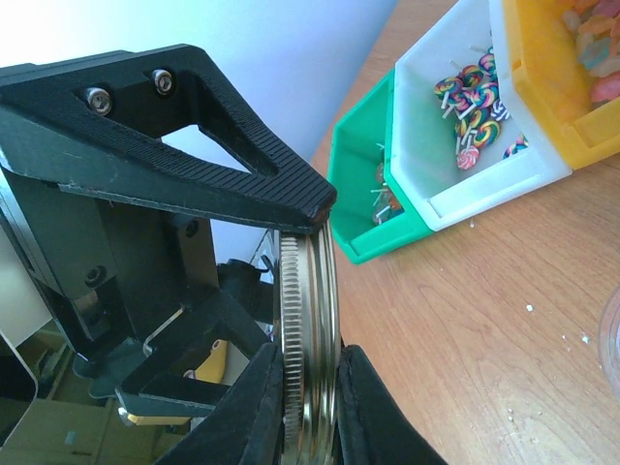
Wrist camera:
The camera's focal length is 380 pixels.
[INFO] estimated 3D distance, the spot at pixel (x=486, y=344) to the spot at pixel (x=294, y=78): 60.9 cm.
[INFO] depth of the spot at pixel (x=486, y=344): 28.8 cm.
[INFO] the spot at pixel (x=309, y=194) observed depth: 9.2 cm.
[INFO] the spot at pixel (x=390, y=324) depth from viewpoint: 39.4 cm.
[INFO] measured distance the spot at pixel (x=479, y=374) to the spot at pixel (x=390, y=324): 11.7 cm.
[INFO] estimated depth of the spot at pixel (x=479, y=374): 28.6 cm.
